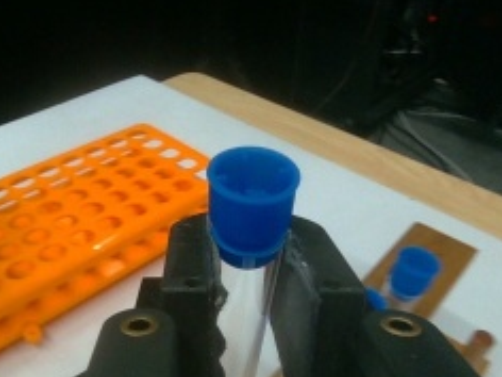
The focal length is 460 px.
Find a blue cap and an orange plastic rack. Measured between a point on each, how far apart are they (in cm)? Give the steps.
Blue cap: pixel (252, 173), depth: about 7.7 cm
Orange plastic rack: pixel (49, 233), depth: about 31.6 cm
Offset across the image: about 11.0 cm
Depth offset = 31.6 - 7.7 = 23.9 cm
Straight-line distance = sqrt(offset across the image^2 + depth offset^2) = sqrt(11.0^2 + 23.9^2) = 26.3 cm
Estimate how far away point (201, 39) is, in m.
1.603
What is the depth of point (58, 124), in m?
0.536
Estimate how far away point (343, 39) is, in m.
1.432
